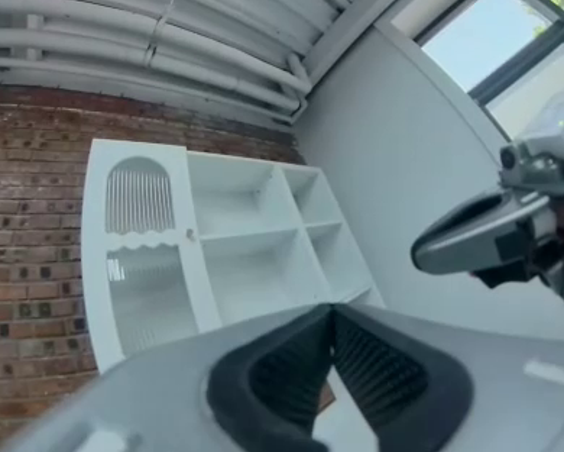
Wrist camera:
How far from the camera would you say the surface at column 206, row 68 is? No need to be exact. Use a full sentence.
Seen from the camera, the surface at column 206, row 68 lies at a depth of 40 inches.

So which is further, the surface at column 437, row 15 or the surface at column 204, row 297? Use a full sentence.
Depth comparison of the surface at column 437, row 15 and the surface at column 204, row 297: the farther is the surface at column 437, row 15.

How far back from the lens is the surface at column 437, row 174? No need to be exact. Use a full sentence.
The surface at column 437, row 174 lies at roughly 36 inches from the camera.

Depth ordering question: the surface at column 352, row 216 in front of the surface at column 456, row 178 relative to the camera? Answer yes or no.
No

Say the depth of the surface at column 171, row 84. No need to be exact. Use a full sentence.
The z-distance from the camera to the surface at column 171, row 84 is 41 inches.

